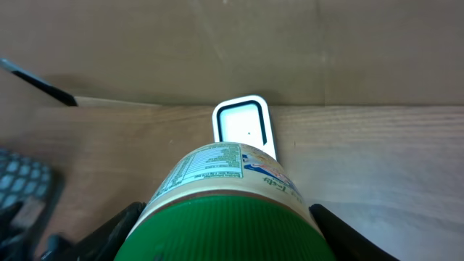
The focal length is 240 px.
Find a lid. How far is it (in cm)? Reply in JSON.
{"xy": [214, 228], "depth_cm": 6.5}
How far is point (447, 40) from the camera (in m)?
0.236
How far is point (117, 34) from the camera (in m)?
0.377
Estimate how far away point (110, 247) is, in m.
0.066
